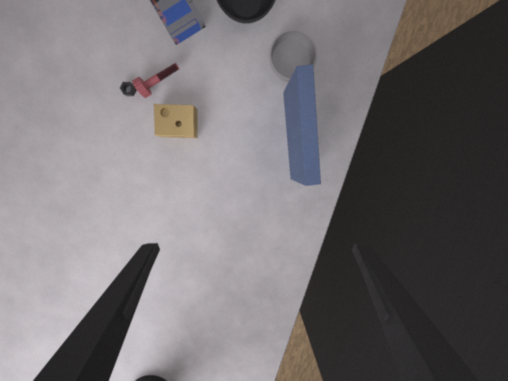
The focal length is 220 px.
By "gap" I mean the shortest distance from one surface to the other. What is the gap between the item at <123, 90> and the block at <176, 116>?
4.4 cm

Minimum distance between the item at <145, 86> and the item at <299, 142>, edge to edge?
16.7 cm

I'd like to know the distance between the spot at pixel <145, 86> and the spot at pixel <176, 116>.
6.6 cm

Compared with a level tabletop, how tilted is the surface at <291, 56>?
0 degrees

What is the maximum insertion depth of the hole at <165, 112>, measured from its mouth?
0.6 cm

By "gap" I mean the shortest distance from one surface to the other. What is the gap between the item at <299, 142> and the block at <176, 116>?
14.4 cm

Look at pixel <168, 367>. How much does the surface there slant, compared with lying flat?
0 degrees

